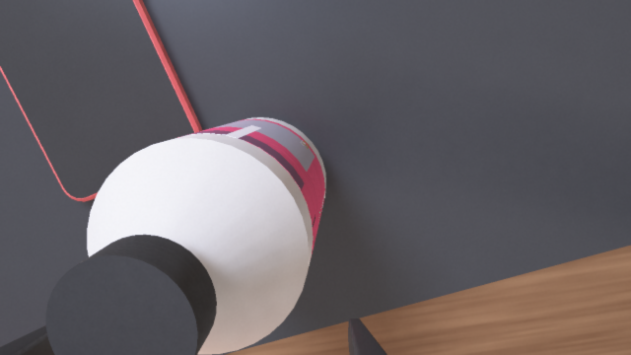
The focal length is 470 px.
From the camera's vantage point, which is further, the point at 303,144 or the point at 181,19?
the point at 181,19

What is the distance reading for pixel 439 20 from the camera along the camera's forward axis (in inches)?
8.44

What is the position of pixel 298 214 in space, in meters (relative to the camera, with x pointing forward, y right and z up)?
(0.129, -0.005, -0.010)

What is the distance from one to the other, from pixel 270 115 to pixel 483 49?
0.10 m

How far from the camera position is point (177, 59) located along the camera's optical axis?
226 mm

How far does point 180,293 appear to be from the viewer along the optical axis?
0.09 metres

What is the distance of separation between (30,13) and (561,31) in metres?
0.24

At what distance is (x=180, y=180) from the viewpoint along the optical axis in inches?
4.56

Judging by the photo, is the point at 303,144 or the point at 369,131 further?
the point at 369,131

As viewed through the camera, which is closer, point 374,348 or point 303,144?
point 374,348

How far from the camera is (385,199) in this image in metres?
0.23

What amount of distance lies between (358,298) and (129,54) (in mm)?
164

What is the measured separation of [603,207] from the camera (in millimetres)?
224

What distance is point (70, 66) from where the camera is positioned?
8.74 inches

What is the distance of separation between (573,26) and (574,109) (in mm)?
38

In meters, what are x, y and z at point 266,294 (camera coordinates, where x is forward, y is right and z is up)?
(0.120, -0.013, -0.030)

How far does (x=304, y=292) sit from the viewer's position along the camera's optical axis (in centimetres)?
24.3
